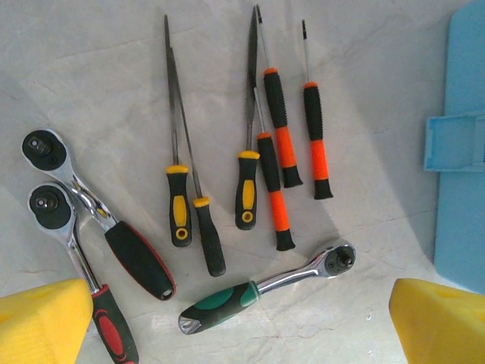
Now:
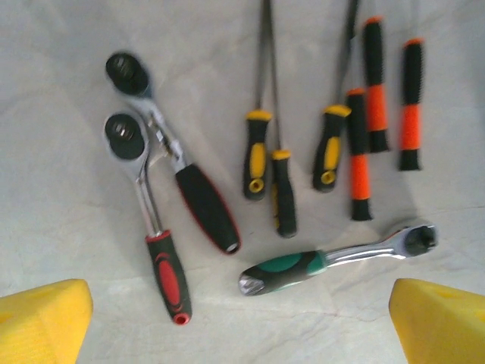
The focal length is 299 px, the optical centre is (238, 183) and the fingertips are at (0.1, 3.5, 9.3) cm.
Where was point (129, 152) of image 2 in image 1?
[56, 221]
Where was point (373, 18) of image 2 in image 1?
[270, 68]
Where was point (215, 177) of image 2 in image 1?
[144, 229]
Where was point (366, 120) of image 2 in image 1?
[277, 159]
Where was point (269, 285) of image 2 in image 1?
[206, 322]
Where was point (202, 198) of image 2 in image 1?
[131, 253]
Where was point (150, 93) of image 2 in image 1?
[70, 164]
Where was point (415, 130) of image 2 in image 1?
[323, 162]
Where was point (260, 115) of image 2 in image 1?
[178, 169]
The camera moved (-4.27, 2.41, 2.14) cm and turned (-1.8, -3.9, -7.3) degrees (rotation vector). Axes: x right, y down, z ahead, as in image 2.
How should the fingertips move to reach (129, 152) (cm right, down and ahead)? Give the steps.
Match in image 1: (56, 221)
Lens distortion: small
With the camera's turn undone = (56, 221) rotated by (1.8, 3.9, 7.3) degrees = (81, 189)
Parallax in x = 81 − 129 = -48 px
Pixels from centre = 81 − 238 = -157 px
Depth = (focal length × move right − pixels from centre × move ahead) ÷ parallax = (299 × (-4.27) − (-157) × 2.14) ÷ (-48) = (-1276.73 − (-335.98)) ÷ (-48) = -940.75 ÷ (-48) = 19.6 cm
Right of the camera = (x − centre x) × depth ÷ focal length = (129 − 238) × 19.6 ÷ 299 = -7.1 cm
Down from the camera = (y − centre y) × depth ÷ focal length = (152 − 183) × 19.6 ÷ 299 = -2.0 cm
From the fingertips = (right, down, depth) − fingertips = (-7.1, -2.0, 19.6) − (0.1, 3.5, 9.3) = (-7.2, -5.5, 10.3) cm
Between the fingers? no
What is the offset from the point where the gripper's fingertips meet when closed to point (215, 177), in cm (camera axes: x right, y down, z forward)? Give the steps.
Match in image 1: (144, 229)
Lens distortion: small
With the camera's turn undone = (144, 229) rotated by (1.8, 3.9, 7.3) degrees = (162, 208)
Parallax in x = 162 − 215 = -53 px
Pixels from centre = 162 − 238 = -76 px
Depth = (focal length × move right − pixels from centre × move ahead) ÷ parallax = (299 × (-4.27) − (-76) × 2.14) ÷ (-53) = (-1276.73 − (-162.64)) ÷ (-53) = -1114.09 ÷ (-53) = 21.0 cm
Right of the camera = (x − centre x) × depth ÷ focal length = (215 − 238) × 21.0 ÷ 299 = -1.6 cm
Down from the camera = (y − centre y) × depth ÷ focal length = (177 − 183) × 21.0 ÷ 299 = -0.4 cm
From the fingertips = (right, down, depth) − fingertips = (-1.6, -0.4, 21.0) − (0.1, 3.5, 9.3) = (-1.7, -3.9, 11.7) cm
Between the fingers? no
